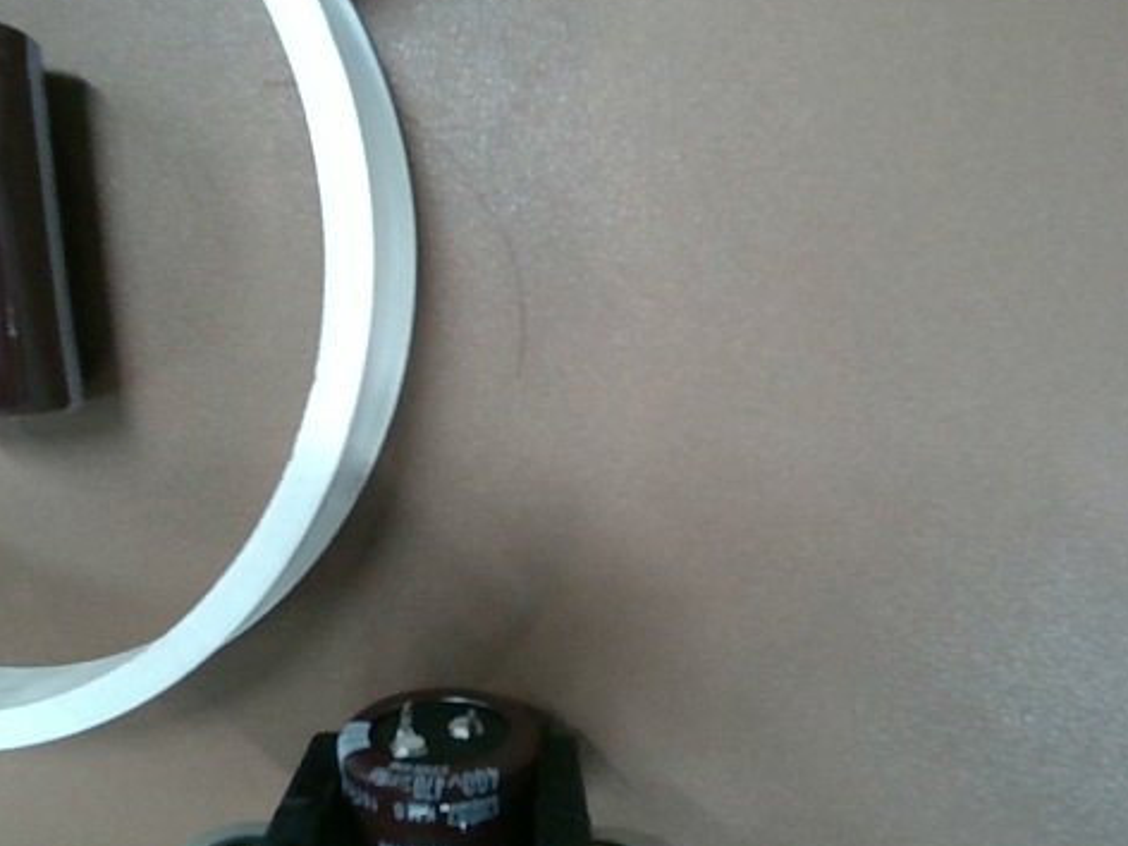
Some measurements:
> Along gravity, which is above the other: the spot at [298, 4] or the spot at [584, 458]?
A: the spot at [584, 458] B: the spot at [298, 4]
B
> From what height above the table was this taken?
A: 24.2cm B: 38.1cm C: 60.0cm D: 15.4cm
D
